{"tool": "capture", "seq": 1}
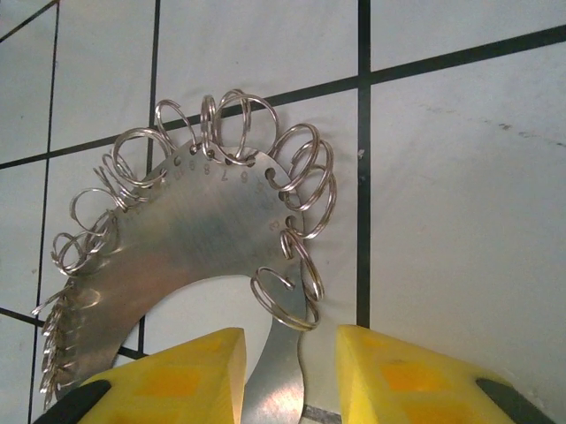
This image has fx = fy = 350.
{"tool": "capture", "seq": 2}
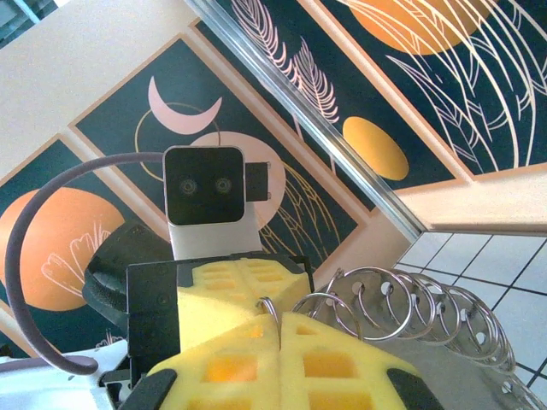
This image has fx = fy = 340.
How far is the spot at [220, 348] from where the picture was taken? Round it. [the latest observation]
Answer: Around 7 centimetres
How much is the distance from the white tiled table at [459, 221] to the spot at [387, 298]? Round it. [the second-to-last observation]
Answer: Around 3 centimetres
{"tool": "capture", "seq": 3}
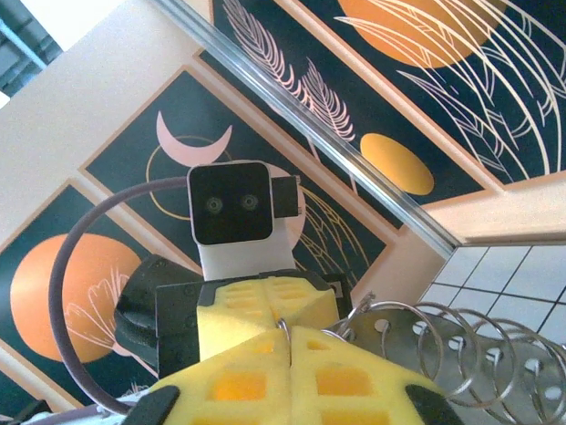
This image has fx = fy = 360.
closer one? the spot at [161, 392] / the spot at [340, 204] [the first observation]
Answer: The spot at [161, 392]
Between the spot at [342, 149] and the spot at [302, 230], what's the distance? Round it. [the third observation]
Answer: Around 21 centimetres
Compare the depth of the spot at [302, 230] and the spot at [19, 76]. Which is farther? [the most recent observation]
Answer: The spot at [19, 76]
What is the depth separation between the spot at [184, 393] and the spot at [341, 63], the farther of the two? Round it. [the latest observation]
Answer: Around 53 centimetres
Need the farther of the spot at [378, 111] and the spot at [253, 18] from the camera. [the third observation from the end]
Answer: The spot at [253, 18]
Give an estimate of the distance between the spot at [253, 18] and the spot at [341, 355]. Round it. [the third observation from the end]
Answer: Around 12 centimetres
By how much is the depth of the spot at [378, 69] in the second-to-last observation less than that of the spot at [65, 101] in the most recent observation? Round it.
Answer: 22 centimetres
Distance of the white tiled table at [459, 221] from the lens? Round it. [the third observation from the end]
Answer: Around 9 centimetres
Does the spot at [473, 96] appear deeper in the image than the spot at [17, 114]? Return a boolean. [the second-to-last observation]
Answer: False
